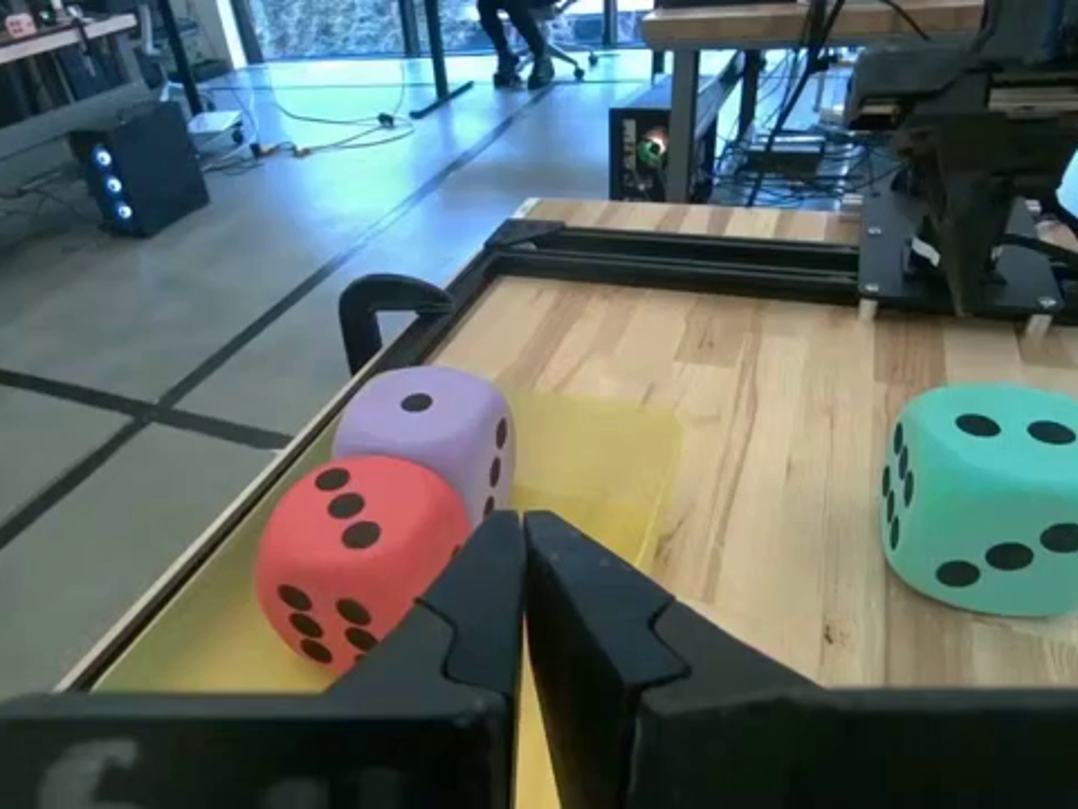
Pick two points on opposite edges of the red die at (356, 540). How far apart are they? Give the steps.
True size: about 9.8 cm
Endpoints: (280, 632), (418, 466)
Size in pixels = sqrt((418 - 280)^2 + (632 - 466)^2) = 216 px
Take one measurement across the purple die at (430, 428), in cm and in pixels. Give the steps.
True size: about 9.4 cm
Endpoints: (358, 393), (514, 469)
Size in pixels = sqrt((514 - 358)^2 + (469 - 393)^2) = 174 px
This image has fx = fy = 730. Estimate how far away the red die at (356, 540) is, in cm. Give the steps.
Depth = focal length * true size / size in pixels = 730 * 9.8 / 216 = 33.1 cm
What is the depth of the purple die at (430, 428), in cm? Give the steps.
Depth = focal length * true size / size in pixels = 730 * 9.4 / 174 = 39.4 cm
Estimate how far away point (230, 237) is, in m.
3.263
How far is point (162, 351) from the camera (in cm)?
248.3
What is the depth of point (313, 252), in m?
3.009
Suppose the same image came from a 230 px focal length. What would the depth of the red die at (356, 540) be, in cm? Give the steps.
Depth = focal length * true size / size in pixels = 230 * 9.8 / 216 = 10.4 cm
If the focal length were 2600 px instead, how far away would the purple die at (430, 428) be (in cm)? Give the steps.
Depth = focal length * true size / size in pixels = 2600 * 9.4 / 174 = 140.5 cm
